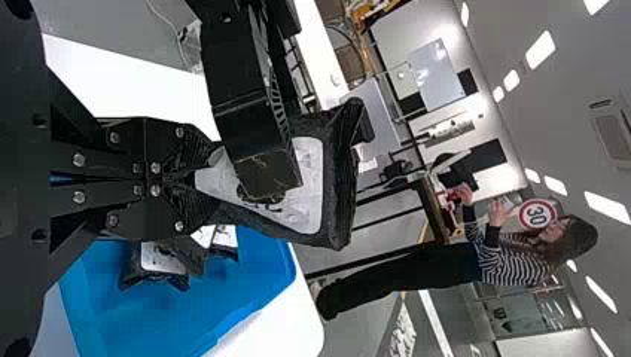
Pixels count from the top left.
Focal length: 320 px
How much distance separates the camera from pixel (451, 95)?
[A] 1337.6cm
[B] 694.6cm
[B] 694.6cm

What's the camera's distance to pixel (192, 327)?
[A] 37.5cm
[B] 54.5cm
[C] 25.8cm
[A] 37.5cm

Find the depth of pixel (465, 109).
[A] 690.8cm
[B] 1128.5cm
[A] 690.8cm

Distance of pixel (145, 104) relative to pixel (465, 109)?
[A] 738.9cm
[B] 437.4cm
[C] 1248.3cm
[A] 738.9cm

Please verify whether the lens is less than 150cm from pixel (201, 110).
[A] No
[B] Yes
[B] Yes

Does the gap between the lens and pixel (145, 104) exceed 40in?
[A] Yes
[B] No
[B] No

